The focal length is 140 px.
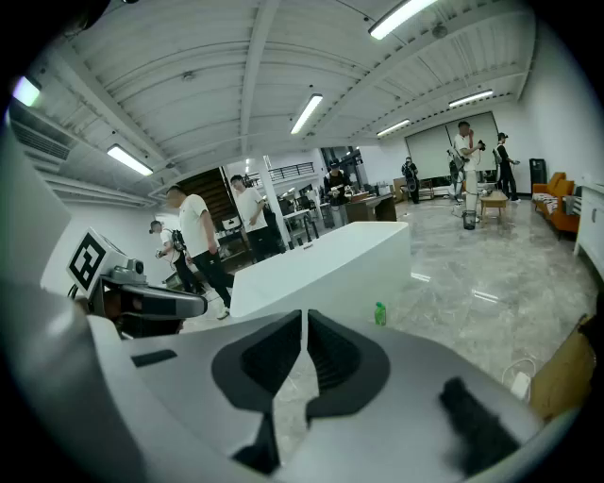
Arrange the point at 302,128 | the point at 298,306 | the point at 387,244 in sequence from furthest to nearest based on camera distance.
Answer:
the point at 302,128, the point at 387,244, the point at 298,306

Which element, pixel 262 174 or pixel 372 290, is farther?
pixel 262 174

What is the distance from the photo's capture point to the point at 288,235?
4008mm

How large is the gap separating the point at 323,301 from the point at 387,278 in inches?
23.52

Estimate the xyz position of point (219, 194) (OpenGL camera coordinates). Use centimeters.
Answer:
(-274.1, 148.8, -405.5)

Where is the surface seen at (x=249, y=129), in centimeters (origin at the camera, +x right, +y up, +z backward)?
(-121.9, 245.9, -255.4)

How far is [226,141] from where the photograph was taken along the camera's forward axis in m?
2.721

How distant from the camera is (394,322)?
0.877 m

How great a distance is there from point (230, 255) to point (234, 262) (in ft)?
0.821

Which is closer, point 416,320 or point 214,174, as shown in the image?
point 416,320

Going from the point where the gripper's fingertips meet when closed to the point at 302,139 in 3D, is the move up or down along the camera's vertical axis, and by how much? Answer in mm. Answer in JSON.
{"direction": "up", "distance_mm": 3224}

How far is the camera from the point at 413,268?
1350 millimetres

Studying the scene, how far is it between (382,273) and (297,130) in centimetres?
328.4

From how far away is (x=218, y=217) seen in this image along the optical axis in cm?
419.6

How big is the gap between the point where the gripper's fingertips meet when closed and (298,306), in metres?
0.687

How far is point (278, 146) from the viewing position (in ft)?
12.260

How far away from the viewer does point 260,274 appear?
1257mm

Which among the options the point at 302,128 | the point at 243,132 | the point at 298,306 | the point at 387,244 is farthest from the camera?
the point at 302,128

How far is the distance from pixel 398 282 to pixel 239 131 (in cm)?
378.6

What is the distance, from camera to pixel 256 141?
10.416 ft

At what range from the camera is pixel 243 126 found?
2.210 m

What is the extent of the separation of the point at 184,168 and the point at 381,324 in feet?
15.595

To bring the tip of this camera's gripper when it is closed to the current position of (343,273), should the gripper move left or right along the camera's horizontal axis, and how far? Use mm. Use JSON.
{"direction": "right", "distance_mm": 238}

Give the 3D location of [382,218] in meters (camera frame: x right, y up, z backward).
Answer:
(1.507, 0.442, -2.551)

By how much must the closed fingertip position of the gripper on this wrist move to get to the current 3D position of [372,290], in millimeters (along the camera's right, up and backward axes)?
(500, -306, -852)

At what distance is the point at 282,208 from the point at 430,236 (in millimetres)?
3602

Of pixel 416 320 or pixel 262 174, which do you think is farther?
pixel 262 174
